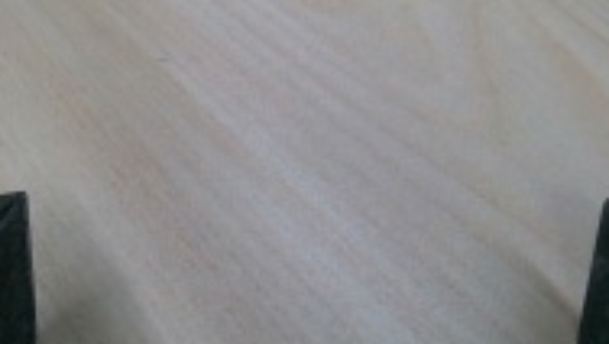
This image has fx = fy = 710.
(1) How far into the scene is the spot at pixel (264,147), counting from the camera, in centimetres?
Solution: around 11.8cm
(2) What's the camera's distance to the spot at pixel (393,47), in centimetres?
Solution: around 13.2cm
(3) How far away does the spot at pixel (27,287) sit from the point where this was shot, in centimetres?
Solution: around 9.2cm
